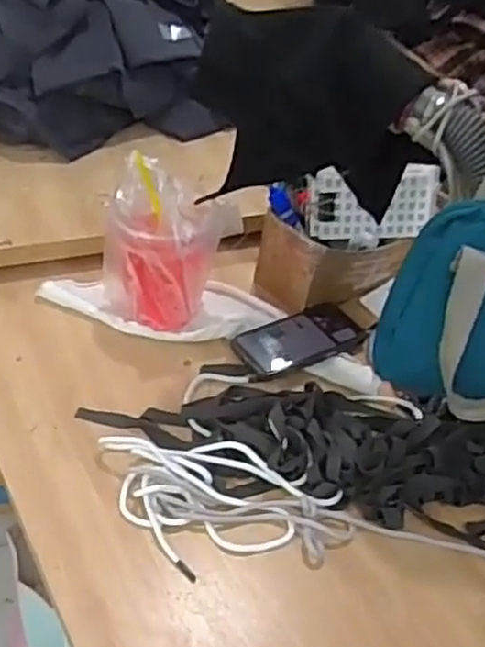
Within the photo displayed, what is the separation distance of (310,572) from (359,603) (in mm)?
52

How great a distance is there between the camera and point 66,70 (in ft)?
3.465

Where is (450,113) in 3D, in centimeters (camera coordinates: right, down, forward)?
(16.9, -16.4, 64.3)

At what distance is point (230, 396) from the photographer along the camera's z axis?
76.9 centimetres

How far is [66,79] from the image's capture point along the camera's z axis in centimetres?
105.9

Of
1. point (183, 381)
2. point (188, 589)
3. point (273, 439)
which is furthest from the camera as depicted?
point (183, 381)

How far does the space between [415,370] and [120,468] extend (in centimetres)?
29.9

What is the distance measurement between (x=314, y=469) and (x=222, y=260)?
16.01 inches

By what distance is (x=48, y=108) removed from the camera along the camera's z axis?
1062 millimetres

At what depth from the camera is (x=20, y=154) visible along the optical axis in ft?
3.589

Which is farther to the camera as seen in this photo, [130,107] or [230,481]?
[130,107]

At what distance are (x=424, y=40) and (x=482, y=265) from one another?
1.150 meters

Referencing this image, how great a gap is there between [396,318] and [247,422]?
0.191 metres

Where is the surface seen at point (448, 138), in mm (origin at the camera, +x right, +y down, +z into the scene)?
(167, -143, 636)

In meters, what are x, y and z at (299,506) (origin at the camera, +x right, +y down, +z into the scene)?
(0.056, 0.179, 0.673)

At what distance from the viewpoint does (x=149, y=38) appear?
3.701 feet

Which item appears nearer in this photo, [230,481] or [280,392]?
[230,481]

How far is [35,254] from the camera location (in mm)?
918

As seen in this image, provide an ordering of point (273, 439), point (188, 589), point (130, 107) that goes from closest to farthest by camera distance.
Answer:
point (188, 589), point (273, 439), point (130, 107)

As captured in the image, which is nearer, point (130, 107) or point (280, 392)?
point (280, 392)

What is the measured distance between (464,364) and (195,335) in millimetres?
345

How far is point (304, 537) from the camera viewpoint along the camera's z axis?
0.653 meters

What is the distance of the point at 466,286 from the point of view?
58.5 cm
